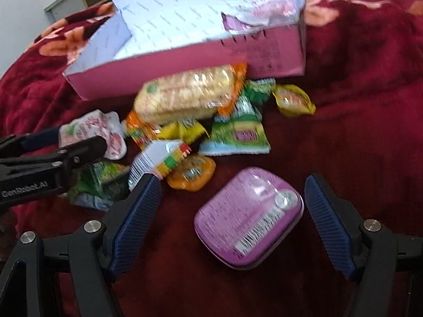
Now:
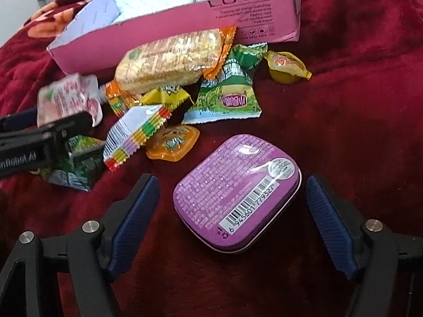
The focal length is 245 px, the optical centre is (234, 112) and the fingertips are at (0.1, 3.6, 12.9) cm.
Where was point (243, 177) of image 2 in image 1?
[254, 206]
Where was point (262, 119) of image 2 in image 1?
[270, 154]
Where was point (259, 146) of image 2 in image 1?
[267, 179]
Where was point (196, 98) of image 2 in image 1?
[210, 132]
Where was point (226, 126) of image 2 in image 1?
[239, 160]
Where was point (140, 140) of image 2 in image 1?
[163, 172]
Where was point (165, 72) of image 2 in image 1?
[182, 108]
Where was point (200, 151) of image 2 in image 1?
[216, 183]
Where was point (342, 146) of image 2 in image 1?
[340, 177]
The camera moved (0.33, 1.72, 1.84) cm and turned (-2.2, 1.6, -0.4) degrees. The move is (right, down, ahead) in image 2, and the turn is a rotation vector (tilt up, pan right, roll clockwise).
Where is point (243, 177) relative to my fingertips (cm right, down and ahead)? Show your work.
Same point in image 1: (254, 206)
Lens distortion: too large to triangulate
Estimated depth ≈ 11.2 cm
Right of the camera = (x - centre x) × depth / focal length = (243 - 234) × 11.2 / 245 = 0.4 cm
Down from the camera = (y - centre y) × depth / focal length = (177 - 112) × 11.2 / 245 = 3.0 cm
Offset = (right, down, depth) - fingertips = (0.4, 3.0, 11.2) - (0.1, 3.6, 12.9) = (0.3, -0.6, -1.7) cm
Would closing now pinch that exact spot? maybe
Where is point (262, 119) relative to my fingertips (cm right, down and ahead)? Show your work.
Same point in image 1: (270, 154)
Lens distortion: small
Without the rotation = (270, 154) rotated by (2.2, -1.6, 0.4) degrees = (263, 144)
Parallax in y = 144 - 119 = 25 px
Pixels from centre = 144 - 112 = 32 px
Depth = (focal length × move down - pixels from centre × move ahead) / parallax = (245 × 1.72 - 32 × 1.84) / 25 = (421.4 - 58.88) / 25 = 362.52 / 25 = 14.5 cm
Right of the camera = (x - centre x) × depth / focal length = (262 - 234) × 14.5 / 245 = 1.7 cm
Down from the camera = (y - centre y) × depth / focal length = (119 - 112) × 14.5 / 245 = 0.4 cm
Offset = (right, down, depth) - fingertips = (1.7, 0.4, 14.5) - (0.1, 3.6, 12.9) = (1.6, -3.2, 1.6) cm
Would closing now pinch that exact spot? no
